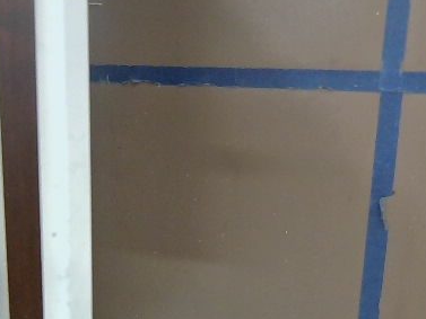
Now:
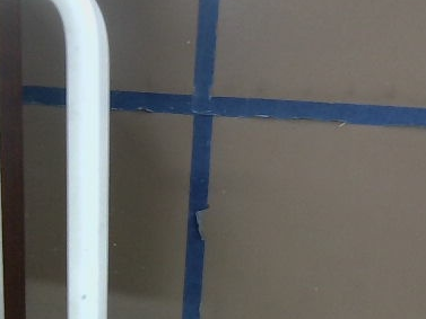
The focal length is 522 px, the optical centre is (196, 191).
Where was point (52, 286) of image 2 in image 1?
[219, 273]
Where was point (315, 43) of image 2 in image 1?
out of view
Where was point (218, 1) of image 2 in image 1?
out of view
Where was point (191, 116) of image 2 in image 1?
[378, 94]
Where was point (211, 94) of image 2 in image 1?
[402, 69]
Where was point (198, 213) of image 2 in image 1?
[381, 200]
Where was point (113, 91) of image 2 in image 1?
[291, 70]
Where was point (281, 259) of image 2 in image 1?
out of view
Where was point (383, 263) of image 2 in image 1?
out of view
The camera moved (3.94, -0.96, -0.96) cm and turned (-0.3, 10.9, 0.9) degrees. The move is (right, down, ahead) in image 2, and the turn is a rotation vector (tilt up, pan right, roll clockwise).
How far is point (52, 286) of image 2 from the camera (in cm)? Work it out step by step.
In image 1: (219, 273)
Lens distortion: small
Without the rotation = (219, 273) rotated by (0.3, -10.9, -0.9) degrees = (120, 271)
Disparity in x = 120 - 52 = 68 px
Pixels from centre = 120 - 196 = -76 px
Depth = (focal length * move right - pixels from centre * move ahead) / disparity = (522 * 3.94 - (-76) * (-0.96)) / 68 = (2056.68 - 72.96) / 68 = 1983.72 / 68 = 29.2 cm
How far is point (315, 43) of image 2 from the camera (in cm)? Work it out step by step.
In image 1: out of view, so can't triangulate
Depth ~ 25.5 cm
